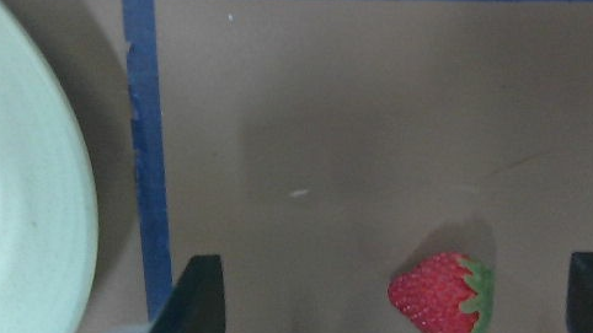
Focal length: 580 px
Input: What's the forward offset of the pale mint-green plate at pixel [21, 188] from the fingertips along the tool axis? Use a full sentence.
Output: The fingertips would come level with the pale mint-green plate at pixel [21, 188] after a forward move of 2.7 cm.
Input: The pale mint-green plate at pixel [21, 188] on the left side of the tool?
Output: Yes.
